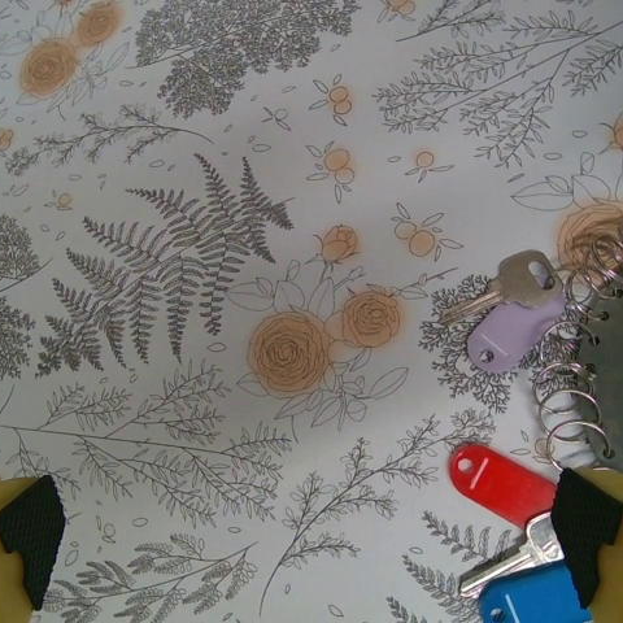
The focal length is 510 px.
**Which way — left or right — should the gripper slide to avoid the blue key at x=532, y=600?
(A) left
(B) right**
A

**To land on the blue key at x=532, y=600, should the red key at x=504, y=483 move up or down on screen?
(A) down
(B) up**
A

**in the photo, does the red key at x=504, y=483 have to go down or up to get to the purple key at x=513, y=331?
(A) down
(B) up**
B

